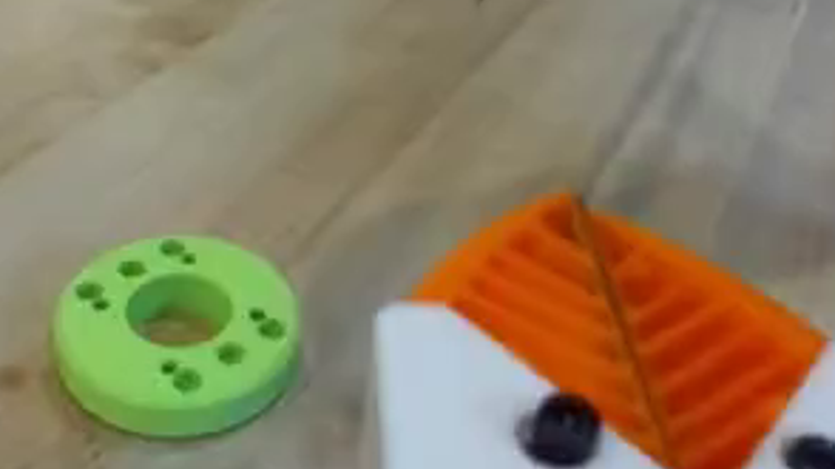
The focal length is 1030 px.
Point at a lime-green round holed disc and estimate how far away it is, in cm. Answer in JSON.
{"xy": [177, 311], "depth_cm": 39.8}
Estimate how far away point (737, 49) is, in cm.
62.9
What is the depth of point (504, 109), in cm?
54.7
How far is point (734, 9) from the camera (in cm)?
67.3
